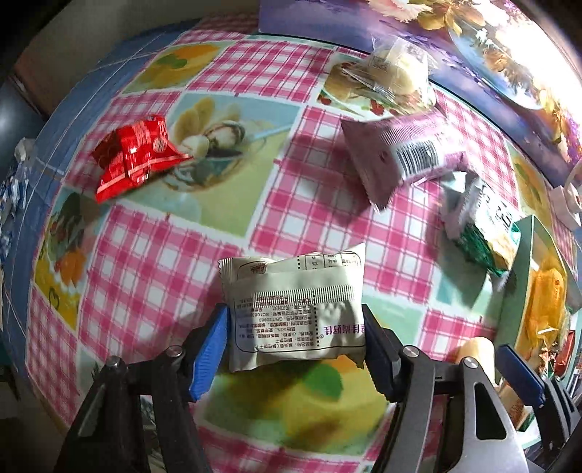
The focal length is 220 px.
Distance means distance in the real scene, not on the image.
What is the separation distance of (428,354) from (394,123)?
5.95 inches

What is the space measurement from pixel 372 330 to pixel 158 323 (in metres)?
0.126

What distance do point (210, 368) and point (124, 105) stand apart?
277 mm

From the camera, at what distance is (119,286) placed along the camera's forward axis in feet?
0.407

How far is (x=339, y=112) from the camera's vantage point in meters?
0.152

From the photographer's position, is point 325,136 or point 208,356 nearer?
point 208,356

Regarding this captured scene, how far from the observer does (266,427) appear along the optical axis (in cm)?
10.7

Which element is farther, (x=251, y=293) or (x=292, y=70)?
(x=292, y=70)

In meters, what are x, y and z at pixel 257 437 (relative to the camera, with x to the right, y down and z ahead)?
(-0.021, 0.121, 0.105)

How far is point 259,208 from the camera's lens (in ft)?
0.445

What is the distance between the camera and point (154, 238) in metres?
0.131

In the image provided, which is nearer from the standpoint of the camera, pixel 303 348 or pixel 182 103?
pixel 303 348

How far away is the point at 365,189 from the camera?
12.7 cm

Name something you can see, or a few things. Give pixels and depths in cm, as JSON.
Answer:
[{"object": "checked table", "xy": [175, 255], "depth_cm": 12.9}, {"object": "white snack packet", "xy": [297, 309], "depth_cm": 10.1}]

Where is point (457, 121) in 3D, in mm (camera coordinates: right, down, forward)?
(180, -138, 160)

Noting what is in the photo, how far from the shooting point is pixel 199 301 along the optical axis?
0.124 m

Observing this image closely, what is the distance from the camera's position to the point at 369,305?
124mm

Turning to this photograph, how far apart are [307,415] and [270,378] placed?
0.114 ft
